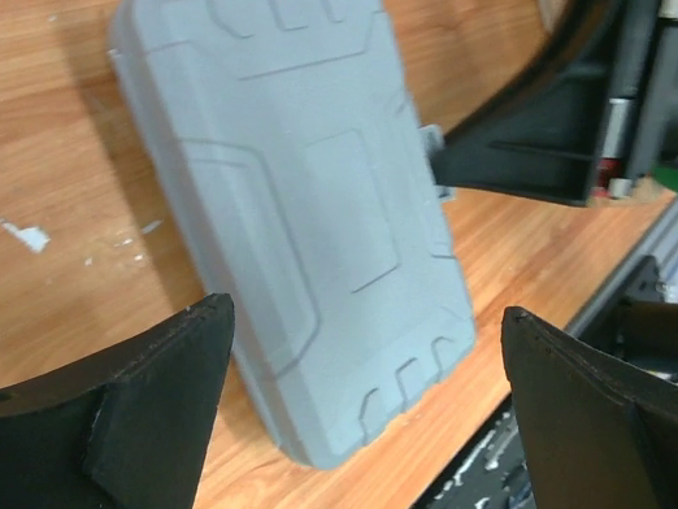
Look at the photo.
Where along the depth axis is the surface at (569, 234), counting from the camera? I'd estimate 41.4 cm.
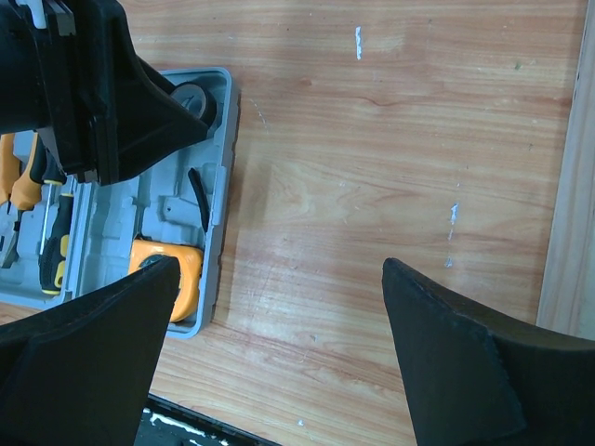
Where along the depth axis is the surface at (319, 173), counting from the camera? I'd estimate 26.3 cm.
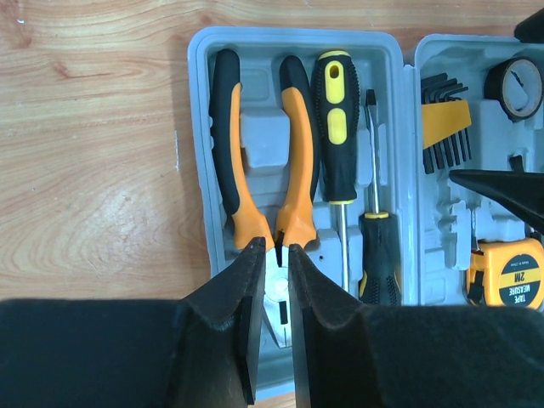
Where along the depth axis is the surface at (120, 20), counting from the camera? I'd estimate 16.8 cm.
